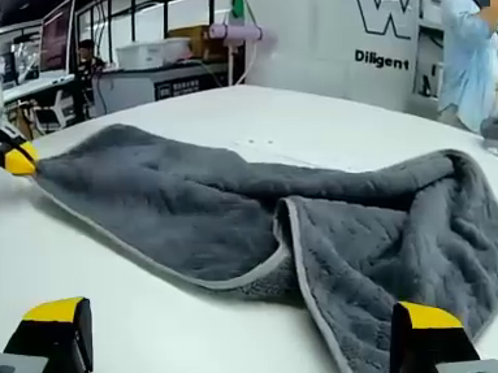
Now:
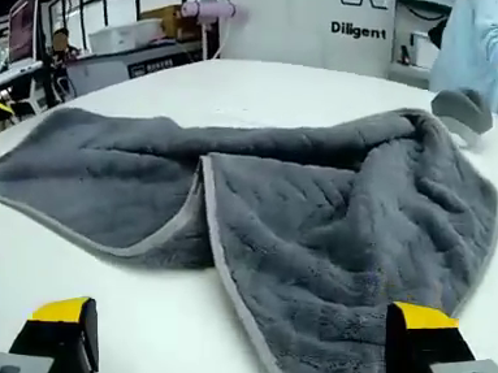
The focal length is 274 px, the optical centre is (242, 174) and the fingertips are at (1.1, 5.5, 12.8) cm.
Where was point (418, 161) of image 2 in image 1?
[455, 201]
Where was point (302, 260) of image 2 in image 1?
[366, 287]
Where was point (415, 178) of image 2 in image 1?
[451, 217]
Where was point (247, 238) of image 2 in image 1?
[326, 264]
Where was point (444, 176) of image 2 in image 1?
[474, 215]
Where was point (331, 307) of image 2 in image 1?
[385, 325]
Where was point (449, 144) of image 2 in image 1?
[483, 186]
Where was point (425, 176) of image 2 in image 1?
[459, 215]
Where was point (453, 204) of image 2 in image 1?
[479, 242]
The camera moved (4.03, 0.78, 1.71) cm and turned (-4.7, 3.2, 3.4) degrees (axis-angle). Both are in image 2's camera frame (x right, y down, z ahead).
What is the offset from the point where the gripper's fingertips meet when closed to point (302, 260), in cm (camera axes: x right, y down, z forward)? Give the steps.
Same point in image 1: (366, 287)
Lens distortion: too large to triangulate
Estimated depth ≈ 17.0 cm
Right of the camera ≈ 3.9 cm
Down from the camera ≈ 5.6 cm
From the fingertips = (right, down, depth) − fingertips = (3.9, 5.6, 17.0) − (1.1, 5.5, 12.8) = (2.8, 0.1, 4.2) cm
Between the fingers? no
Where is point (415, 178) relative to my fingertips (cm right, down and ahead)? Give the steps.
Same point in image 1: (451, 217)
Lens distortion: too large to triangulate
Estimated depth ≈ 22.6 cm
Right of the camera ≈ 16.6 cm
Down from the camera ≈ 0.4 cm
From the fingertips = (right, down, depth) − fingertips = (16.6, 0.4, 22.6) − (1.1, 5.5, 12.8) = (15.5, -5.1, 9.8) cm
Between the fingers? no
